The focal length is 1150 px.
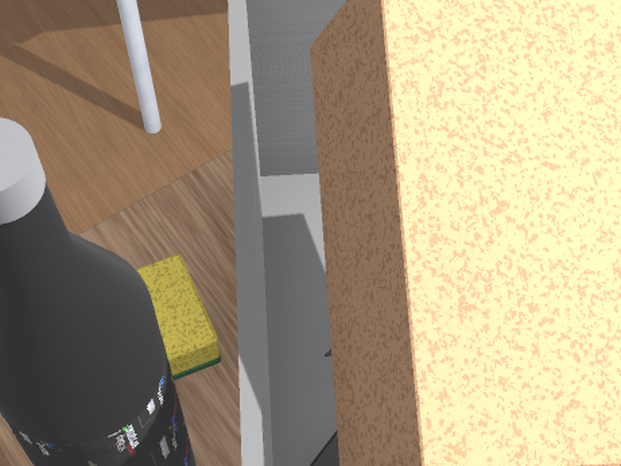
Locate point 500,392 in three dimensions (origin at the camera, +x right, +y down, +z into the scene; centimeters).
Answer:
(6.8, 5.8, 41.3)

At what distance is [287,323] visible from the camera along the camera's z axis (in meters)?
0.660

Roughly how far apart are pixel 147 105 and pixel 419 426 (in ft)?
4.935

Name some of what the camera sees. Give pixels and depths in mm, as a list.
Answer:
- box (515, 233): 433 mm
- bottle (69, 348): 421 mm

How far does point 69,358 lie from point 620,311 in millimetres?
209

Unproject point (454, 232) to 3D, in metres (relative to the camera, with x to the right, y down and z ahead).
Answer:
(0.053, 0.000, 0.425)

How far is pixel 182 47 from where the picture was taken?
2.008m

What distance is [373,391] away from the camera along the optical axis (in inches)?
17.27

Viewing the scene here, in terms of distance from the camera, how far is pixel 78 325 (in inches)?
16.47

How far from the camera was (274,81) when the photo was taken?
0.637 m

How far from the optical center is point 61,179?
1864 millimetres

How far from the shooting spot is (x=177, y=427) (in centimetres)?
53.2

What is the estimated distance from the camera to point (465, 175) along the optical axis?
1.420 feet
